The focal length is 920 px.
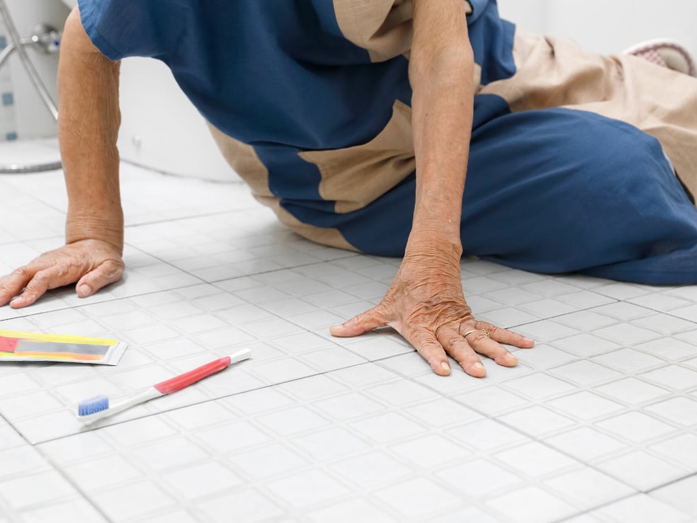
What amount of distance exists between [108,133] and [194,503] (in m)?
0.76

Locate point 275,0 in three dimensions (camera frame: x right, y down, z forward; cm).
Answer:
(-10, -35, 122)

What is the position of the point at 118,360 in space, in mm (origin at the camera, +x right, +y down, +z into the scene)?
(-263, 113, 1045)

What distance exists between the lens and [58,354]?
104 cm

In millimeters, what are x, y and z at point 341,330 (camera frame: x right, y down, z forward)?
(-9, 84, 1134)

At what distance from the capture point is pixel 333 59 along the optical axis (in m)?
1.33

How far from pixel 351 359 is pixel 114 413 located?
287 millimetres

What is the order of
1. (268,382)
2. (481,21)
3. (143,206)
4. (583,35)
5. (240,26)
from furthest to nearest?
(583,35) → (143,206) → (481,21) → (240,26) → (268,382)

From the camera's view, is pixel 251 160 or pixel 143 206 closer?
pixel 251 160

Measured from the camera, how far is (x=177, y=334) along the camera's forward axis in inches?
45.0

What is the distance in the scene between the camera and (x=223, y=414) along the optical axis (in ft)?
3.02

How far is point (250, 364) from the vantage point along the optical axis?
1.05 metres

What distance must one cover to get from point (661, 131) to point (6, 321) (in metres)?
1.03

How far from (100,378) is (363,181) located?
64 cm

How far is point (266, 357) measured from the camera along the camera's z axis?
1068 mm

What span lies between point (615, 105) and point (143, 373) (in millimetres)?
932

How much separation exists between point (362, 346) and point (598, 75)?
766 millimetres

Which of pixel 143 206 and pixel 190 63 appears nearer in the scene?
pixel 190 63

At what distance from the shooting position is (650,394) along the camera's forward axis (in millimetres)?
980

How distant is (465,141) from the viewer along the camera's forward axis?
1.17m

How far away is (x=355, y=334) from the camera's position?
114 cm

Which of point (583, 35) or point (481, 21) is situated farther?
point (583, 35)

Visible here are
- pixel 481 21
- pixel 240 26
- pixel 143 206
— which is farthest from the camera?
pixel 143 206
